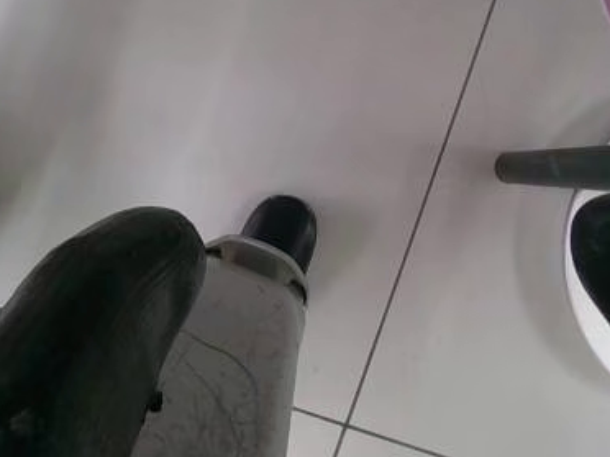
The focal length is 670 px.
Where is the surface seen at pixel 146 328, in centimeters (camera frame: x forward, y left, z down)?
(8.4, 1.9, 1.2)

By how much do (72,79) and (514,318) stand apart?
0.478m

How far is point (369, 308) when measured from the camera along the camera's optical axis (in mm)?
630

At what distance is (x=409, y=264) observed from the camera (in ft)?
2.109

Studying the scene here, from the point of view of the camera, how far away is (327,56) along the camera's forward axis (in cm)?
61.2

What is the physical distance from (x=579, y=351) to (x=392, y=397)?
0.188m

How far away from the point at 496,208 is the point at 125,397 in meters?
0.595

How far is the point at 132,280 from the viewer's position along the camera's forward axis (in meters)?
0.080

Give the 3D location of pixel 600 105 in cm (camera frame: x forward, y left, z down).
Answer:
(61.3, -28.4, -11.8)

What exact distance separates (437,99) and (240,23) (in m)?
0.199

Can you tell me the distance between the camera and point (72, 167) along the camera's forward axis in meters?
0.622

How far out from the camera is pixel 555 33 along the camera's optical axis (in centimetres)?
60.8

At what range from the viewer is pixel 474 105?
2.038 ft

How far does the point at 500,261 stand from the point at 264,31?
31.6 centimetres

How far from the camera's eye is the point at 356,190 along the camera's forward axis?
2.044 ft

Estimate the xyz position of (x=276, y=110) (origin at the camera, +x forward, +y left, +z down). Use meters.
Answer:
(0.617, 0.027, -0.112)

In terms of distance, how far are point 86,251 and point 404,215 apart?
0.556m

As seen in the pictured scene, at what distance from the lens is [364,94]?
2.018 ft
